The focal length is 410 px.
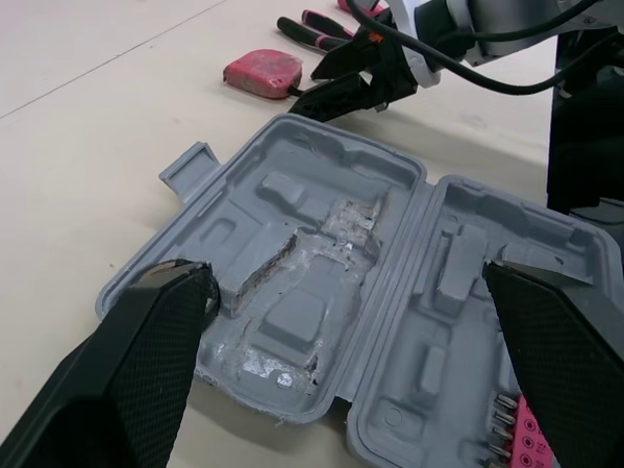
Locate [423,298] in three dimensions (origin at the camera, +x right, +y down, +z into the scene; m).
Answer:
(0.061, 0.036, 0.223)

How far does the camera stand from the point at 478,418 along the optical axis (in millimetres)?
187

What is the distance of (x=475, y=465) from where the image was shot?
0.174m

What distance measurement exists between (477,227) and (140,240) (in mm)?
206

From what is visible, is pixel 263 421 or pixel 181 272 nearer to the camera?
pixel 181 272

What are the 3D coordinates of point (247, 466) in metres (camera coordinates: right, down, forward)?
(-0.027, 0.097, 0.168)

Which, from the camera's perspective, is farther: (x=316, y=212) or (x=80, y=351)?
(x=316, y=212)

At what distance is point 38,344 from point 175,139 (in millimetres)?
173

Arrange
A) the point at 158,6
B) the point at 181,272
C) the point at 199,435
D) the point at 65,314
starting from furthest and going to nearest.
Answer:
1. the point at 158,6
2. the point at 65,314
3. the point at 199,435
4. the point at 181,272

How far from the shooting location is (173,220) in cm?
22.8

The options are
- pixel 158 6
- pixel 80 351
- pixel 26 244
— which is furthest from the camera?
pixel 158 6

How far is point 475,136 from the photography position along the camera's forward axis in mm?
367

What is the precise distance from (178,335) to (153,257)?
0.149 meters

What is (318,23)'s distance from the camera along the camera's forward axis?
1.557 feet

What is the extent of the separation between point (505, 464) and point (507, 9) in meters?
0.264

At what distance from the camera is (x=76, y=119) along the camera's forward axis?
31.7 cm

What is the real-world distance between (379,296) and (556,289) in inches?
5.74

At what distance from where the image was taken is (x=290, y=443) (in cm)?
17.6

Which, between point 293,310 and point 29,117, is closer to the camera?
point 293,310

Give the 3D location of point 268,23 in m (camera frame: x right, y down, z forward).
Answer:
(-0.051, -0.243, 0.478)

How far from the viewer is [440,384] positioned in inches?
7.66

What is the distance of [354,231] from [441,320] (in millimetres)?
75

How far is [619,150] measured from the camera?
0.783m
